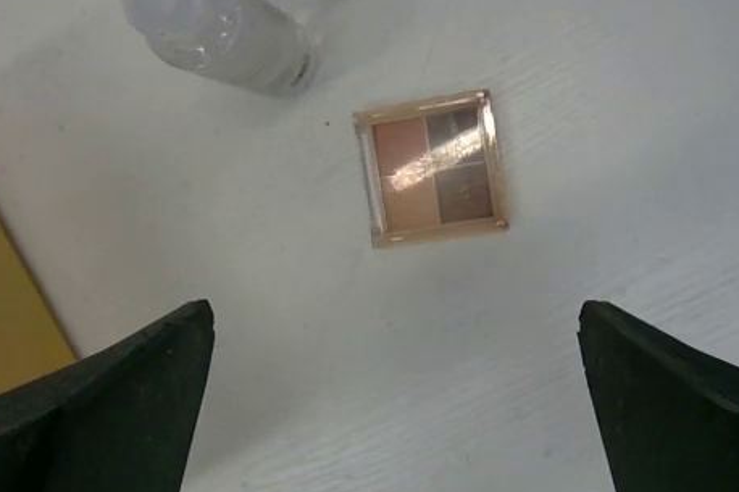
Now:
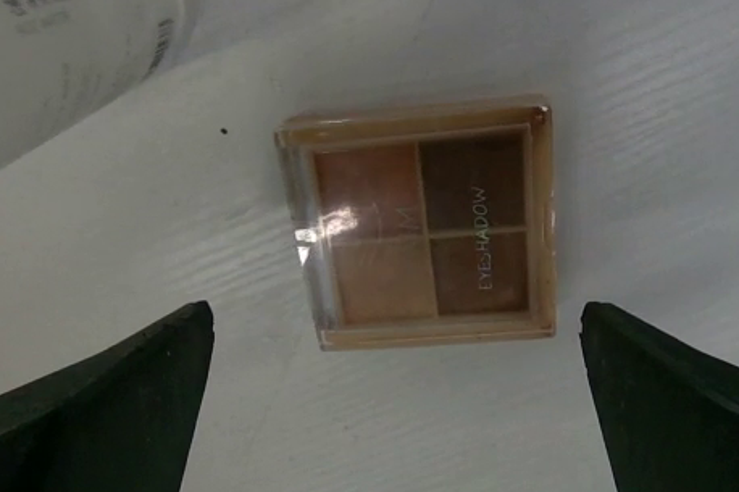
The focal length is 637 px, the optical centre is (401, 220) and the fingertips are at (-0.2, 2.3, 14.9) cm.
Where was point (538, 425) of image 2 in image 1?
[508, 305]
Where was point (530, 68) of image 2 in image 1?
[480, 80]
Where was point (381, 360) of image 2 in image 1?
[408, 255]
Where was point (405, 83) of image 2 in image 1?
[419, 90]
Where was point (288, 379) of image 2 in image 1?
[352, 276]
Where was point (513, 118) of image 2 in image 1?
[472, 99]
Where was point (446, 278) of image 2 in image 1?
[444, 197]
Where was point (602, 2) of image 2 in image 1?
[512, 46]
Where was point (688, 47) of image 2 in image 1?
[558, 64]
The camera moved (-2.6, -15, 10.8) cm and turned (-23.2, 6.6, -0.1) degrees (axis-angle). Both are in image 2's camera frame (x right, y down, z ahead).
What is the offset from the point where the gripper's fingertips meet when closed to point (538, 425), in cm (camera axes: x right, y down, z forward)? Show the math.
Match in image 1: (508, 305)
Lens distortion: small
With the camera's turn undone = (508, 305) rotated by (23.2, -6.6, 0.1) degrees = (435, 43)
Parallax in y = 43 - 425 = -382 px
Pixels from centre = 43 - 220 = -177 px
Depth = (focal length · move down - pixels from centre · move ahead) / parallax = (637 · (-15) - (-177) · 10.8) / (-382) = (-9555 - (-1911.6)) / (-382) = -7643.4 / (-382) = 20.0 cm
Right of the camera = (x - centre x) · depth / focal length = (538 - 401) · 20.0 / 637 = 4.3 cm
Down from the camera = (y - centre y) · depth / focal length = (425 - 220) · 20.0 / 637 = 6.4 cm
From the fingertips = (right, down, depth) - fingertips = (4.3, 6.4, 20.0) - (-0.2, 2.3, 14.9) = (4.5, 4.1, 5.1) cm
Between the fingers? no
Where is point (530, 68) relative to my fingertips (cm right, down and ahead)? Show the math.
Match in image 1: (480, 80)
Lens distortion: small
With the camera's turn undone = (480, 80) rotated by (23.2, -6.6, 0.1) degrees = (414, -233)
Parallax in y = -233 - 68 = -301 px
Pixels from centre = -233 - 220 = -453 px
Depth = (focal length · move down - pixels from centre · move ahead) / parallax = (637 · (-15) - (-453) · 10.8) / (-301) = (-9555 - (-4892.4)) / (-301) = -4662.6 / (-301) = 15.5 cm
Right of the camera = (x - centre x) · depth / focal length = (530 - 401) · 15.5 / 637 = 3.1 cm
Down from the camera = (y - centre y) · depth / focal length = (68 - 220) · 15.5 / 637 = -3.7 cm
From the fingertips = (right, down, depth) - fingertips = (3.1, -3.7, 15.5) - (-0.2, 2.3, 14.9) = (3.3, -6.0, 0.6) cm
Between the fingers? no
